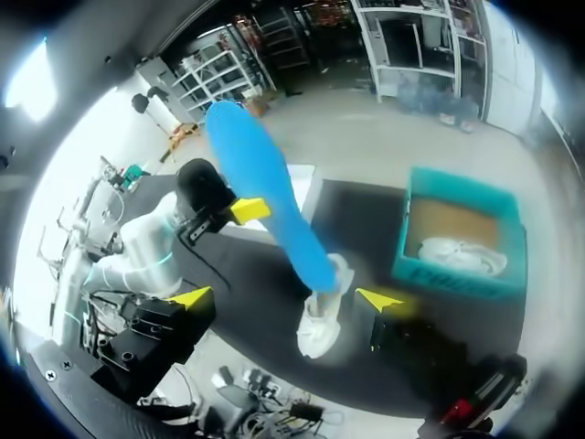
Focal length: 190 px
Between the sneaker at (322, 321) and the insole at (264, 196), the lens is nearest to the insole.
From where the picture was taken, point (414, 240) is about 49 cm away.
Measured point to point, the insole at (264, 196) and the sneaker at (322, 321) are 36 cm apart.
